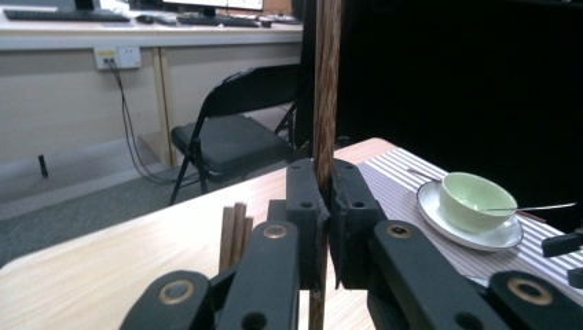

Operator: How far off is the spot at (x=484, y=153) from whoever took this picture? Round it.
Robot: 124cm
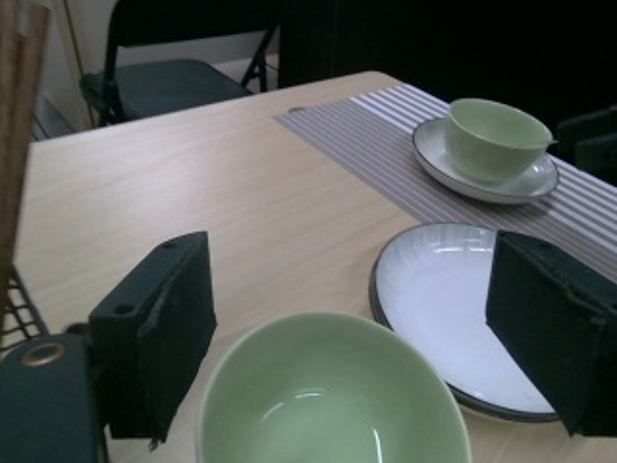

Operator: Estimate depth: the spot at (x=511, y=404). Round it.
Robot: 27cm
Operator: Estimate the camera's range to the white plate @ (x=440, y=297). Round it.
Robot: 35cm
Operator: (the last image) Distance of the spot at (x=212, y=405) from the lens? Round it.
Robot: 19cm
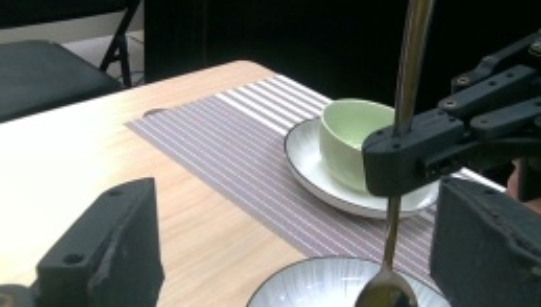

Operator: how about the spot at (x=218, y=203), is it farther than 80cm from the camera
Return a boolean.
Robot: false
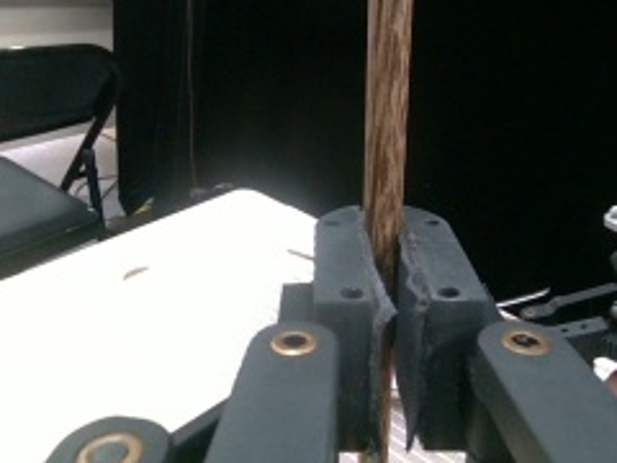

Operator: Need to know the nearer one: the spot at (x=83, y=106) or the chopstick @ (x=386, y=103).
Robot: the chopstick @ (x=386, y=103)
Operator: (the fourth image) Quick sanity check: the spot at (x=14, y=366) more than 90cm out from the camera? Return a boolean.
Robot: false
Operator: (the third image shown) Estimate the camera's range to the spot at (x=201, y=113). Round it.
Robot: 59cm
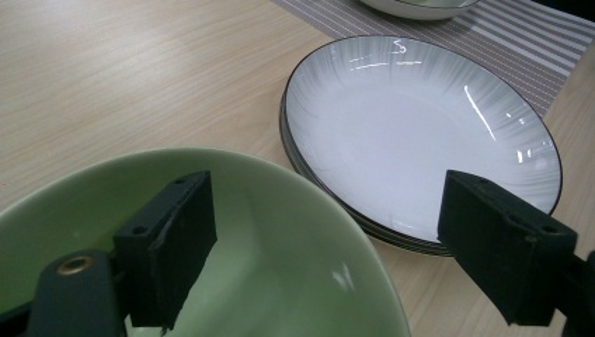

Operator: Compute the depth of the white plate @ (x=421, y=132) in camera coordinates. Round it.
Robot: 23cm
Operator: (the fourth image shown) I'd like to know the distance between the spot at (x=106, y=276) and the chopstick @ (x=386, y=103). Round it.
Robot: 53cm
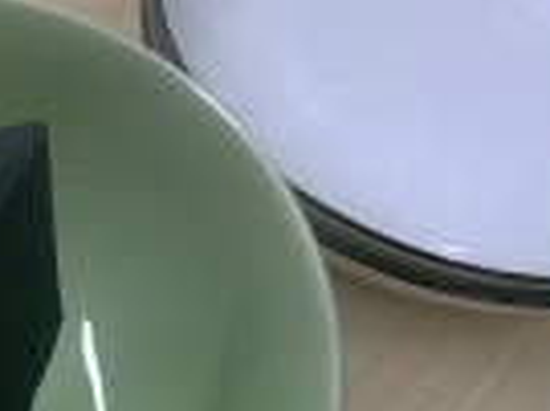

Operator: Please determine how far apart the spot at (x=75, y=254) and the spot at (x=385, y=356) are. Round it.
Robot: 9cm
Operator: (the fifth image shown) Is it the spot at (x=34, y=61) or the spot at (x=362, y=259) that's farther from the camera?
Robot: the spot at (x=34, y=61)
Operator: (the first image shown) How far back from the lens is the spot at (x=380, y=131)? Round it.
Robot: 162cm
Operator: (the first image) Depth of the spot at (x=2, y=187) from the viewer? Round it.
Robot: 141cm
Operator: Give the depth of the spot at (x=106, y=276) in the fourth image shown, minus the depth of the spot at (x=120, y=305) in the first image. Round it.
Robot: 21cm
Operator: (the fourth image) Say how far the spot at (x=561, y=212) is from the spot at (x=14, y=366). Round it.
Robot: 110cm
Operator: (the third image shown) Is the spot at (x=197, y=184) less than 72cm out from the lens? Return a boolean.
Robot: true
